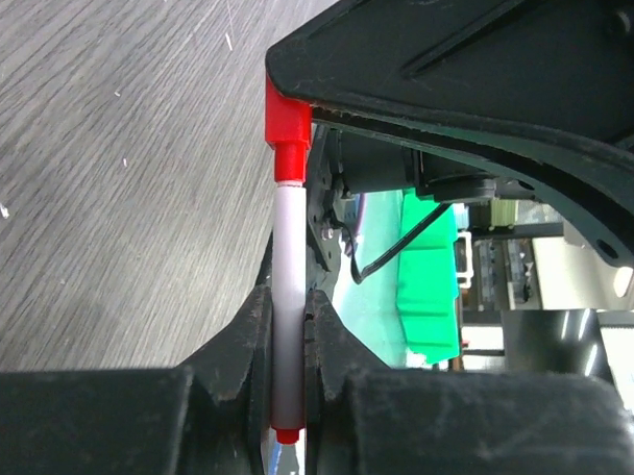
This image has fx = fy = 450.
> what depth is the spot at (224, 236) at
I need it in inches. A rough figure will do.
It's about 9 in away.
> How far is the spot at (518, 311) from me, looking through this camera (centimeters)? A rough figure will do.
Approximately 440 cm.
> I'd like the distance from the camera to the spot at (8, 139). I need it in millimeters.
Roughly 113 mm.
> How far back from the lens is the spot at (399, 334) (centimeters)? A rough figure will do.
Looks like 69 cm.
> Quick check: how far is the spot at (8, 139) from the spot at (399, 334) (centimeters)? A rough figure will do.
That's roughly 64 cm.
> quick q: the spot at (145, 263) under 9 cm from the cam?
No.
